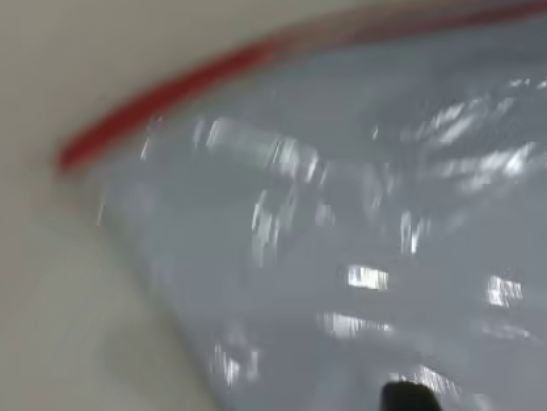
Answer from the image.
Compute the depth of the point at (12, 219) in camera coordinates. (Unit: m) 0.348 m.
Report the depth value at the point at (46, 114). (Unit: m) 0.357 m.
Tell me the distance between the camera and the point at (127, 4). (Unit: m) 0.367 m.
Give an estimate of the distance between the point at (80, 11) and the point at (42, 402). (Unit: m) 0.172 m.
what depth is the point at (11, 338) at
(Unit: m) 0.339 m.
For this image, determine the depth of the point at (71, 113). (Unit: m) 0.357 m.
